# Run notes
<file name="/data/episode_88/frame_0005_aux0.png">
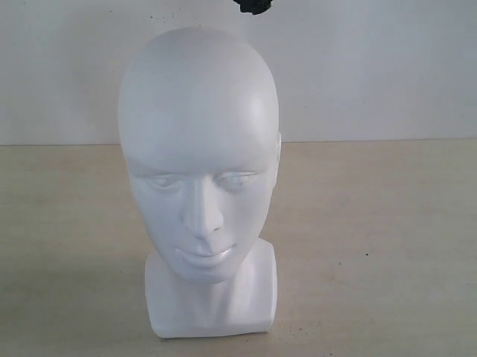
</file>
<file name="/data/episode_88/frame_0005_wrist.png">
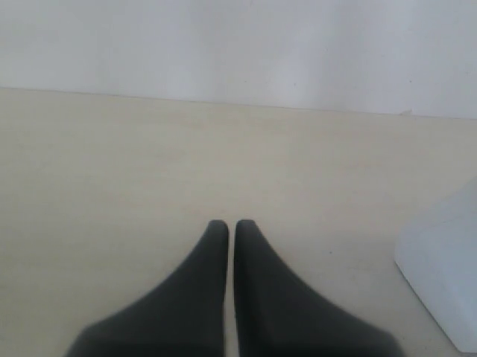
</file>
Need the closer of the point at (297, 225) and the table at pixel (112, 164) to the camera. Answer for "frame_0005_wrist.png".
The nearer one is the point at (297, 225).
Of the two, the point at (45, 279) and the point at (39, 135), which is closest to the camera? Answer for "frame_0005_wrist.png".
Pretty sure it's the point at (45, 279).
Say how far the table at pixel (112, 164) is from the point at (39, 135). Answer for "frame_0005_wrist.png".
roughly 5.3 inches
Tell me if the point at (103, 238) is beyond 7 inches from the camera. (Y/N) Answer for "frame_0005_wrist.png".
Y.
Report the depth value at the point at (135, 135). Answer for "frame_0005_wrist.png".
The point at (135, 135) sits about 22.0 inches away.
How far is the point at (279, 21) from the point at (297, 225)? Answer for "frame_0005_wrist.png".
They're about 14.1 inches apart.
